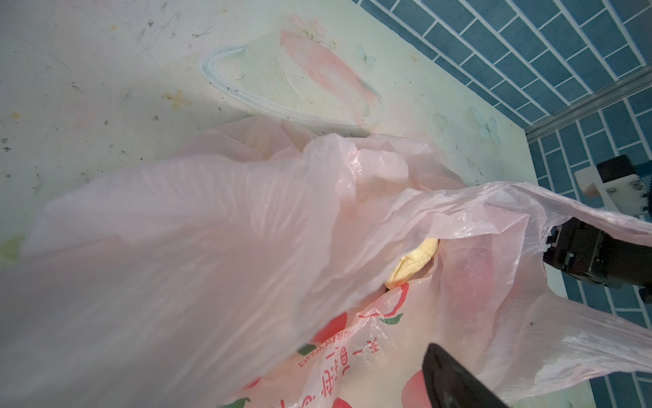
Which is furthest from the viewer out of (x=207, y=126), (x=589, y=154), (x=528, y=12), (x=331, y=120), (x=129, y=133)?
(x=589, y=154)

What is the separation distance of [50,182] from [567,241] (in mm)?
488

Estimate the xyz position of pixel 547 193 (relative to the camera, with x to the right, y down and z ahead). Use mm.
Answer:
(182, -22, 181)

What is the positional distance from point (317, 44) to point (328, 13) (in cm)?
7.9

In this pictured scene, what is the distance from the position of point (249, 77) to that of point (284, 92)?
0.045m

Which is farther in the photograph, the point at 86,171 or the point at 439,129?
the point at 439,129

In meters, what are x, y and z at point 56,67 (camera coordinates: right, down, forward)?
(-0.217, -0.122, 0.192)

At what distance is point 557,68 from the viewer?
0.534 m

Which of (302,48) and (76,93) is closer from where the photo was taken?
(76,93)

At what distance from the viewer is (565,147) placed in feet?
2.051

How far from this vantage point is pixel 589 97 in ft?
1.914

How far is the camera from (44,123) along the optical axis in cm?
17.9

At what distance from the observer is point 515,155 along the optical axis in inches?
23.41

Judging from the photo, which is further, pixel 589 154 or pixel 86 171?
pixel 589 154

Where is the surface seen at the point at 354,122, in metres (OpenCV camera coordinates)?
(0.055, -0.140, 0.342)

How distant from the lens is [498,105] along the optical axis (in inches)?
25.05

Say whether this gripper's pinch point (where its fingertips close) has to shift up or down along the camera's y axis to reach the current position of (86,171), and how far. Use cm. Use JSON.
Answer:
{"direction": "up", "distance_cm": 9.0}

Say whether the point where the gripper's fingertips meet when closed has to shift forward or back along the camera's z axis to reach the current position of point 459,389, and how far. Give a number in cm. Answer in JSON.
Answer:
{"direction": "back", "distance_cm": 2.5}

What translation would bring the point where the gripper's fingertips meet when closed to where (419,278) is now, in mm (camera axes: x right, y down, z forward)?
(114, 7, 158)

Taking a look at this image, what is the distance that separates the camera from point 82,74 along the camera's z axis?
19.9 cm

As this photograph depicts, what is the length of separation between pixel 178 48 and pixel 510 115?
0.834 meters

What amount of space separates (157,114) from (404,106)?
38.1 cm

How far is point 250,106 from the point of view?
26.7 cm

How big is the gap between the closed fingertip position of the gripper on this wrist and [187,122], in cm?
23.7

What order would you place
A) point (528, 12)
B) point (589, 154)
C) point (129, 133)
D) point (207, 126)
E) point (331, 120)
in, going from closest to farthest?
point (129, 133), point (207, 126), point (331, 120), point (528, 12), point (589, 154)

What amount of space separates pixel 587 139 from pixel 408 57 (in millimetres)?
537

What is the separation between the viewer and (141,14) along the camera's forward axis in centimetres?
23.6
